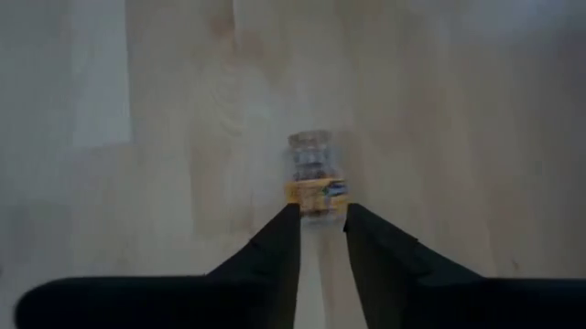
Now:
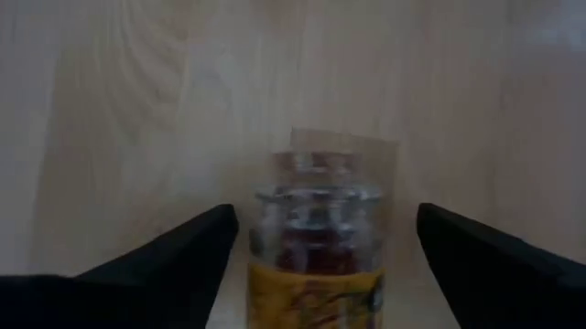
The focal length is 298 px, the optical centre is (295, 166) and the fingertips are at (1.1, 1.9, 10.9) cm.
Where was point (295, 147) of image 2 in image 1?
[299, 132]
